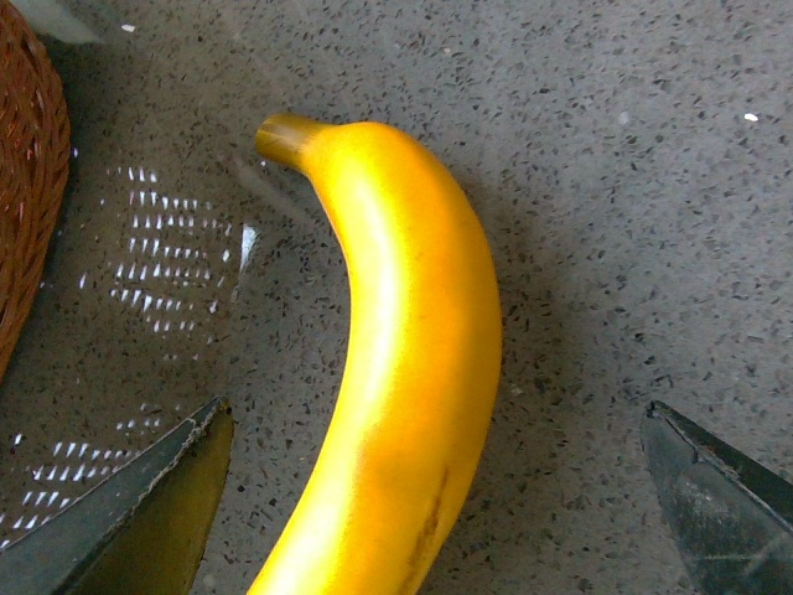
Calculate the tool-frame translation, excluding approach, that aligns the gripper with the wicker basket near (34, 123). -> left: 13.1 centimeters; up: 4.0 centimeters
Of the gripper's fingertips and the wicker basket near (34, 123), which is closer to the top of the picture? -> the wicker basket near (34, 123)
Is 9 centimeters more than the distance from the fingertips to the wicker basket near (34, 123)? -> no
